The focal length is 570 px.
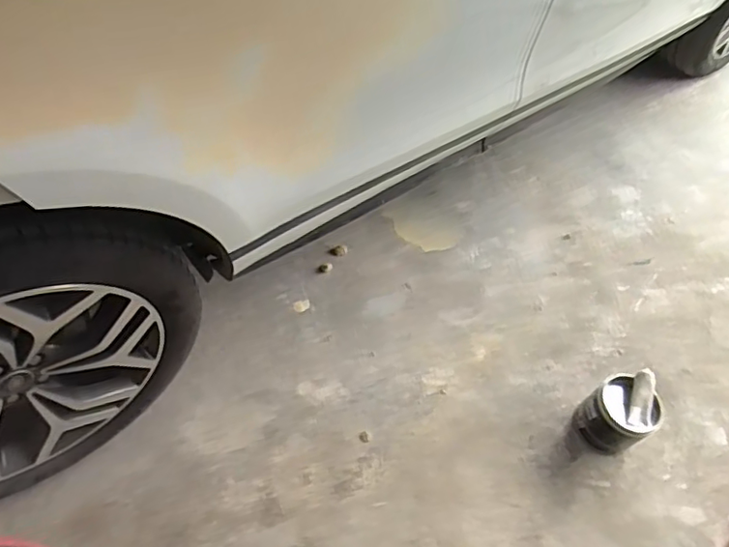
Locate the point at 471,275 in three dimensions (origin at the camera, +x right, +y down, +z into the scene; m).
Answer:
(0.327, 0.007, 1.753)

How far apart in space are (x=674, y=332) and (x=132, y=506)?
1.499 meters

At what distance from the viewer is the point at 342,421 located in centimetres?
147.3

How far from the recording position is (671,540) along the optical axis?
1.324 meters

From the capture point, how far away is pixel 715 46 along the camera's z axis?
2099 millimetres

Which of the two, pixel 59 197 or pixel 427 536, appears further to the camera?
pixel 427 536

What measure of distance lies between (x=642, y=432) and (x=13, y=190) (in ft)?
4.312

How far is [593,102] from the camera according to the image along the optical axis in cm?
216.3

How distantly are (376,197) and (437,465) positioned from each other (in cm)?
68.6

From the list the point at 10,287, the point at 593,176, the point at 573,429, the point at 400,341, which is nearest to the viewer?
the point at 10,287

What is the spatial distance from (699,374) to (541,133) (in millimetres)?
986

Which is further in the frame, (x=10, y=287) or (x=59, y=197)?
(x=10, y=287)

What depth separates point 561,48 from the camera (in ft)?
4.390

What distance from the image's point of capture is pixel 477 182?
1965 millimetres

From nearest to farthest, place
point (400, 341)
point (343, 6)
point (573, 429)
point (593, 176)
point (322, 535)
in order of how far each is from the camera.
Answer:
1. point (343, 6)
2. point (322, 535)
3. point (573, 429)
4. point (400, 341)
5. point (593, 176)

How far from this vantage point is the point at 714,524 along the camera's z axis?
1.347m

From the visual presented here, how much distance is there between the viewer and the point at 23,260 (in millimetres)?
858

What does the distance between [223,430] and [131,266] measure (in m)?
0.600

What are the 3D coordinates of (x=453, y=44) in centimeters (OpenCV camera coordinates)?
(17.9, -45.7, 114.4)

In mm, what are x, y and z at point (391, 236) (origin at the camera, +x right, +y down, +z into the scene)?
(86, -120, 1842)

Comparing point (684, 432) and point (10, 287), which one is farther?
point (684, 432)

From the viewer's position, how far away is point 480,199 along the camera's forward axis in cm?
192.4

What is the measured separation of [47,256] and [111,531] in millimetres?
708
